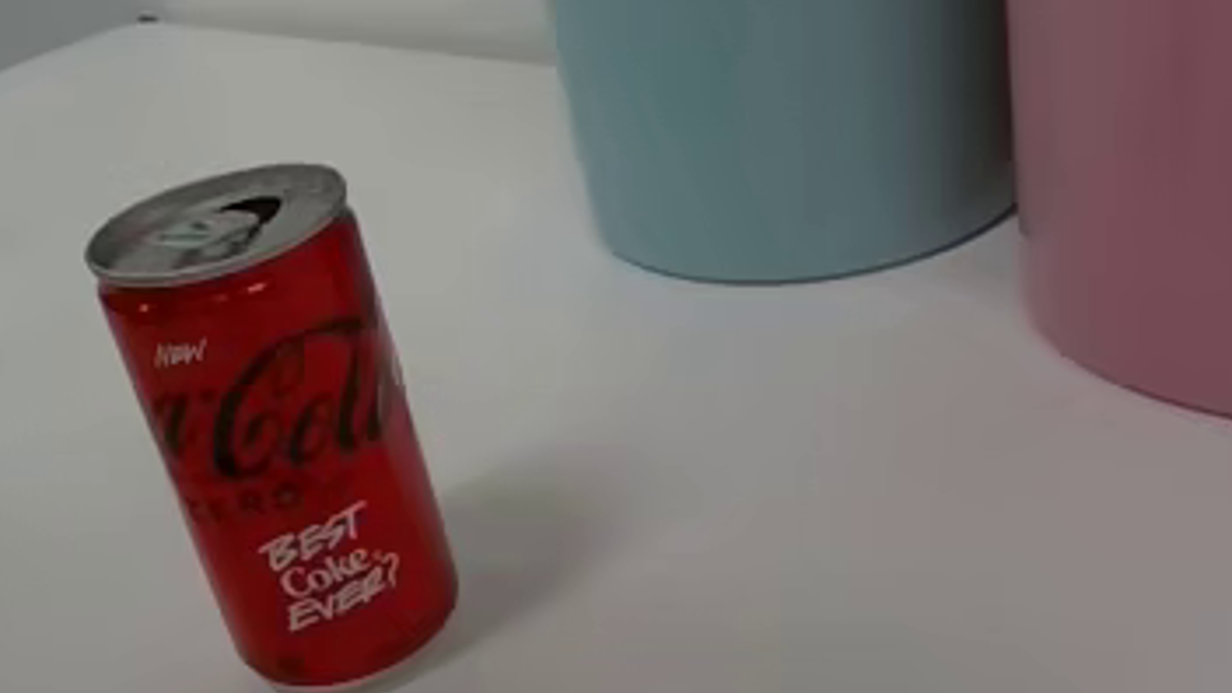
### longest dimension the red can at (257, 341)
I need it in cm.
11.0 cm

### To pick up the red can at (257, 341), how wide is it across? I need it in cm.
4.8 cm

